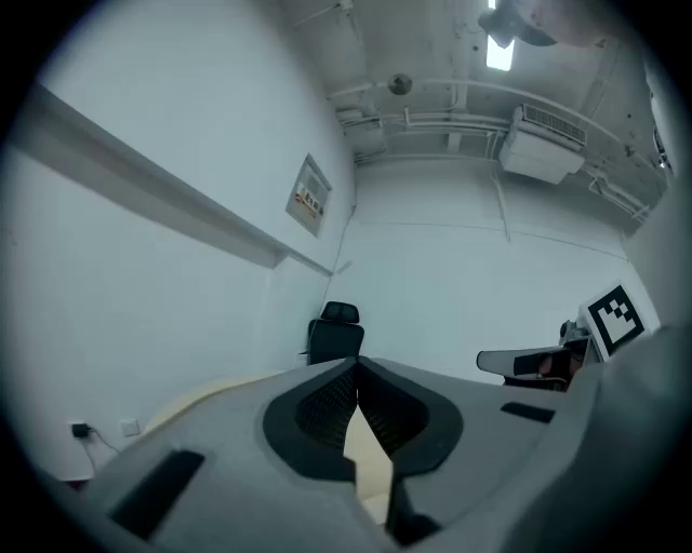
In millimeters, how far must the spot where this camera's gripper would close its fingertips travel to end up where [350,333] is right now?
1426

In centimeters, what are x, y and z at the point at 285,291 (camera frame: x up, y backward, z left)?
(-10.3, -113.2, 46.6)

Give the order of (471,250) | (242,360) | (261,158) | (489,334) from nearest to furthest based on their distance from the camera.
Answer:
1. (261,158)
2. (242,360)
3. (489,334)
4. (471,250)

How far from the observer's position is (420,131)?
1464mm

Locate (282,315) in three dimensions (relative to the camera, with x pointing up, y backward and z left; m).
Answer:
(-0.284, -1.118, 0.491)

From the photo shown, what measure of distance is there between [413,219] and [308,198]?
109.9cm

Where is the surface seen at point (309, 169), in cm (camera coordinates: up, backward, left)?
(89.9, -119.5, 33.9)

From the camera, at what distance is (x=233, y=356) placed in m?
0.819

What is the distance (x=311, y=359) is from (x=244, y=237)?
1079 millimetres

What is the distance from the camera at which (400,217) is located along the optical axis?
1700 mm

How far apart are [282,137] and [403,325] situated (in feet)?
5.656

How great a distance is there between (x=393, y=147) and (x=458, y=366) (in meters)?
2.652

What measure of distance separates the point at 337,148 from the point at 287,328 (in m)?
1.836

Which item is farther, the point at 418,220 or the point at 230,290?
the point at 418,220

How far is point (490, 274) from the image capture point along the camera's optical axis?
1.265 metres

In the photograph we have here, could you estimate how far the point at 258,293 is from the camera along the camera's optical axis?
1014 mm

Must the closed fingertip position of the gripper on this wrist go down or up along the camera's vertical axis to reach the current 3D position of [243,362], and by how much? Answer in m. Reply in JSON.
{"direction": "down", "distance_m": 0.510}

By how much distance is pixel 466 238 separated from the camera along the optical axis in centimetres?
142.4

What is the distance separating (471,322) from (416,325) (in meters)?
0.499

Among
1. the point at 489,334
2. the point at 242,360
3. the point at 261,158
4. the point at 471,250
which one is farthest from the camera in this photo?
the point at 471,250

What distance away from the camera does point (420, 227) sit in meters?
1.605

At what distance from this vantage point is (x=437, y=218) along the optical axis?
5.148ft

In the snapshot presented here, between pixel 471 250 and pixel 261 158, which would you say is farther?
pixel 471 250

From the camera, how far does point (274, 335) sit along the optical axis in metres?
1.054

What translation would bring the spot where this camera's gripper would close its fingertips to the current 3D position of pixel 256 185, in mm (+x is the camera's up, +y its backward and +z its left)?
(541, -622, 505)

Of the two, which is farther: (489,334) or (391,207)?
(391,207)

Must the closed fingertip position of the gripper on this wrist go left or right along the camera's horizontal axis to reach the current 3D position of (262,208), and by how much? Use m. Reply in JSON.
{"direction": "left", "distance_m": 0.491}
